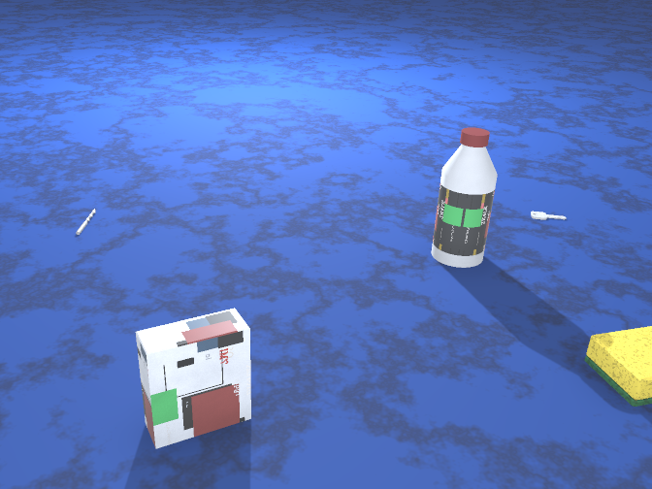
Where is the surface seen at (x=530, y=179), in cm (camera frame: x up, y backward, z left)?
(10.0, -101.6, -31.6)

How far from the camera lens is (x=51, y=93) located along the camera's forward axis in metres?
1.366

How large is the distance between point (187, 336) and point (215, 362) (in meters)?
0.029

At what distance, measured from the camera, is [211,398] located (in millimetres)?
481

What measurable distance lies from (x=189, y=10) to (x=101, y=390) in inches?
92.36

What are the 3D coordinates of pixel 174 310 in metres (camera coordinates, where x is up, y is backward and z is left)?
(-0.066, -0.643, 0.151)

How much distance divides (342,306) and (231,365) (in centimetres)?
20.8

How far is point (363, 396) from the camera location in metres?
0.541

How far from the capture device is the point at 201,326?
18.49 inches

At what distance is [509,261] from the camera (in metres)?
0.769

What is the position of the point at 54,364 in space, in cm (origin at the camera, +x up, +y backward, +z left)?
(-10.4, -56.0, 23.6)

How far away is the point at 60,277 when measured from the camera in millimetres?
690

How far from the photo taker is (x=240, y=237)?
0.796 m

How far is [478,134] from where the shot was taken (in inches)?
27.57

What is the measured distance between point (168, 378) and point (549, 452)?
11.37 inches

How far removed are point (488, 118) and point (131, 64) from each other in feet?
2.996

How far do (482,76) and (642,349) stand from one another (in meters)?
1.237

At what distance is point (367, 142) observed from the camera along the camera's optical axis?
45.40 inches
